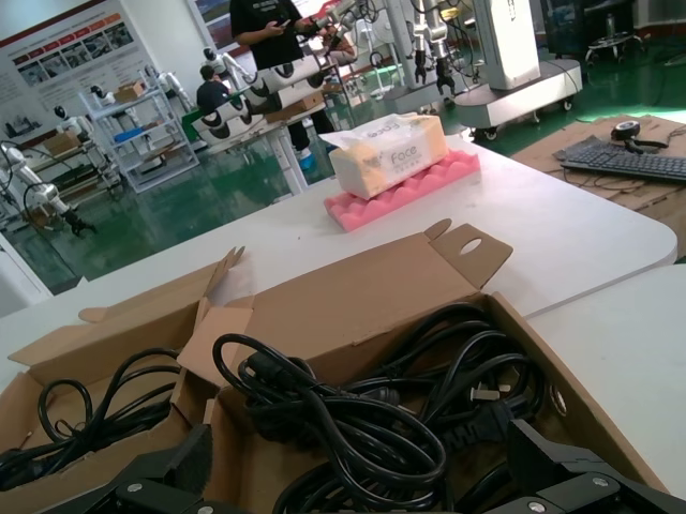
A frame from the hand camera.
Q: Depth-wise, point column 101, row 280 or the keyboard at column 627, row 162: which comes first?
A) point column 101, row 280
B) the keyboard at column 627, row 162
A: A
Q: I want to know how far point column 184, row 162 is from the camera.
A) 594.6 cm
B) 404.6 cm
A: A
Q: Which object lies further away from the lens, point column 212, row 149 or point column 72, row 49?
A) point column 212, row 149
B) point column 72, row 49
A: B
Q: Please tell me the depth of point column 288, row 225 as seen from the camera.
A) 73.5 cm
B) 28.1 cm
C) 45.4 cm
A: A
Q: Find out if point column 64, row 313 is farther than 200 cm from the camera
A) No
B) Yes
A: A
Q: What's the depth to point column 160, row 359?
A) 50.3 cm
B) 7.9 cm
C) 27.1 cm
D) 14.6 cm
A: A
